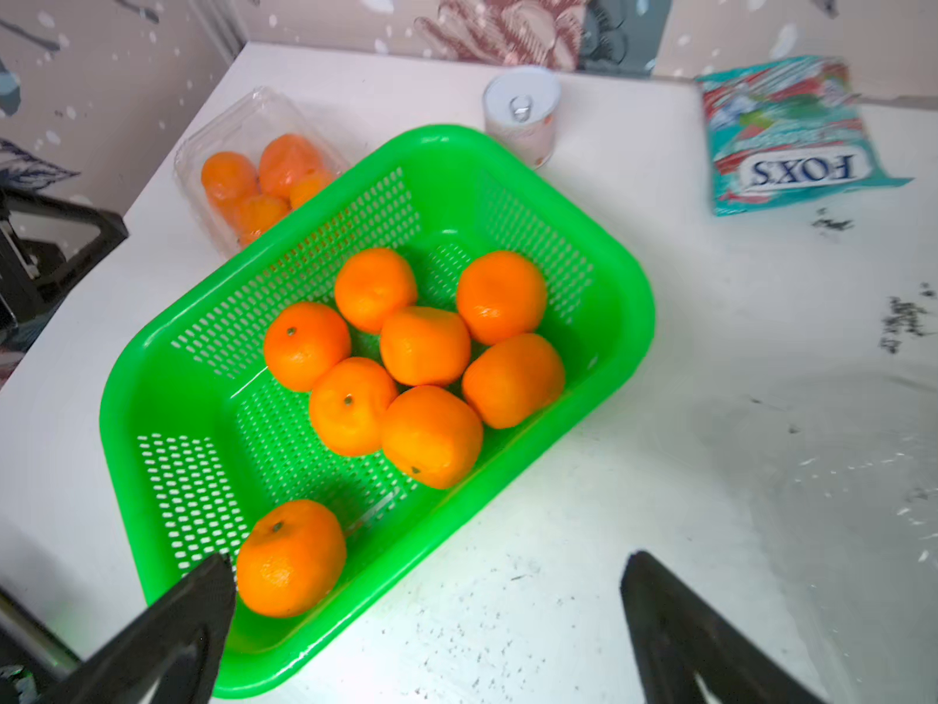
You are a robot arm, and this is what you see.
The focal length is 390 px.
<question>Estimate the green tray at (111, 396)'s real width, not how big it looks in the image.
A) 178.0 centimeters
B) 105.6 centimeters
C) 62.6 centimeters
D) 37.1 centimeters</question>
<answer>D)</answer>
